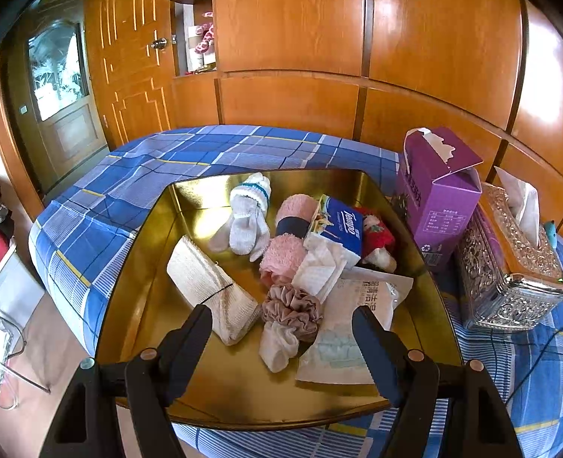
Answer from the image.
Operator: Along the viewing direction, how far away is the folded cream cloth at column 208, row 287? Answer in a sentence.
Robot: From the lens, the folded cream cloth at column 208, row 287 is about 19.1 cm away.
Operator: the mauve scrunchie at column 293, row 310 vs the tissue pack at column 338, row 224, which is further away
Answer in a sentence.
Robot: In this photo, of the mauve scrunchie at column 293, row 310 and the tissue pack at column 338, row 224, the more distant one is the tissue pack.
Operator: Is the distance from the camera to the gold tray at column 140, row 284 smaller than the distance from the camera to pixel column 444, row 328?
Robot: No.
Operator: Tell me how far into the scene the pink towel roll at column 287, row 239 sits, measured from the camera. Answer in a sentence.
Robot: The pink towel roll at column 287, row 239 lies at roughly 22.2 cm from the camera.
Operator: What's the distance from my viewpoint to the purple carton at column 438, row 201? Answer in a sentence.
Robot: The purple carton at column 438, row 201 is at a depth of 16.7 cm.
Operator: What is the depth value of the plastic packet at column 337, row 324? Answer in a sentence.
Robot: In camera coordinates, the plastic packet at column 337, row 324 has a depth of 15.8 cm.
